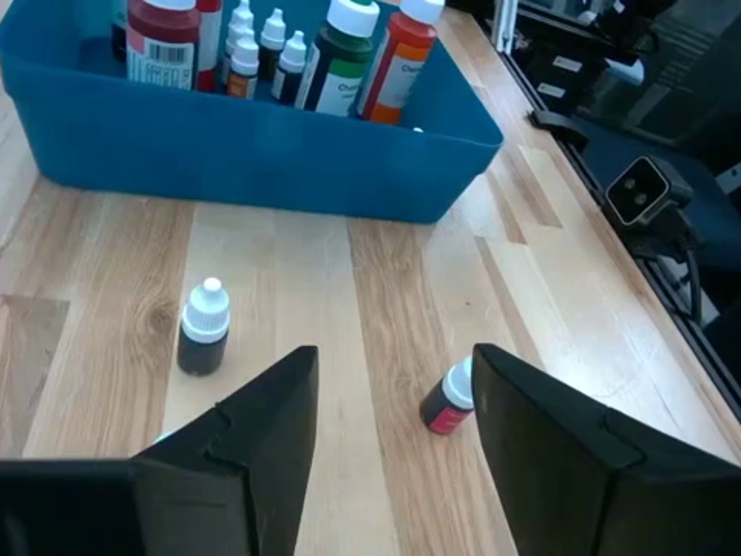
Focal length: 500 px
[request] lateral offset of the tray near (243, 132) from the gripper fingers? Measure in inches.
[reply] left: 2.6 in
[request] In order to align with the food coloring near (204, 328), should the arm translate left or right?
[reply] left
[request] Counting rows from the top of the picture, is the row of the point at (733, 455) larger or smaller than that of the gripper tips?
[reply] larger
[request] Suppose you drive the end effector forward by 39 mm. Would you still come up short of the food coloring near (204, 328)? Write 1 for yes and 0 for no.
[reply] 1
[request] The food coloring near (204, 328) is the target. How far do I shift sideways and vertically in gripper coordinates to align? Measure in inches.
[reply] left: 2.6 in; down: 1.0 in
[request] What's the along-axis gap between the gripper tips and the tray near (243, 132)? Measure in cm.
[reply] approximately 15.9 cm
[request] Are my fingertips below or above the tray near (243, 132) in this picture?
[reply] below
